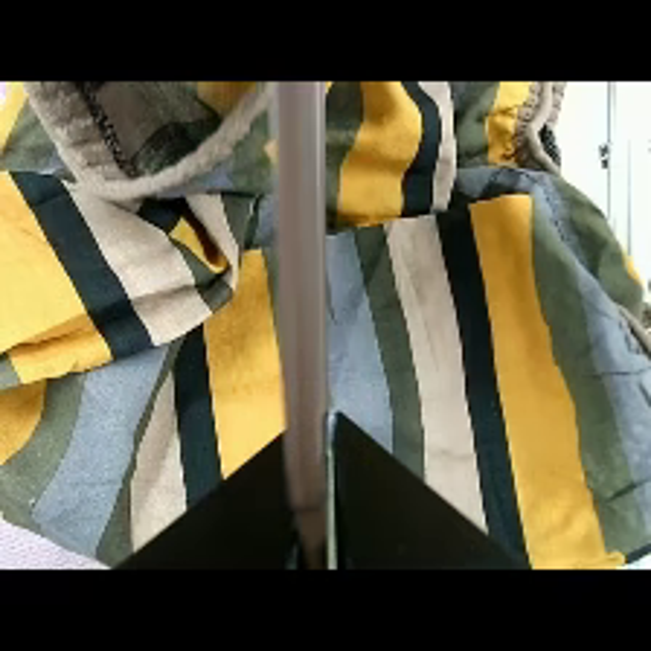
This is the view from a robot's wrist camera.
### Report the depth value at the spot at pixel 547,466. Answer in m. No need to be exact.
0.28 m.

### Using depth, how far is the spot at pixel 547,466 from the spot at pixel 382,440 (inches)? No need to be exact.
3 in.

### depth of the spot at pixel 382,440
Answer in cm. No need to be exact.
28 cm.

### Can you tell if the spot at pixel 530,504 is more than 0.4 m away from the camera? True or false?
False.

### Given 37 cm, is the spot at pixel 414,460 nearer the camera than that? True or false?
True.

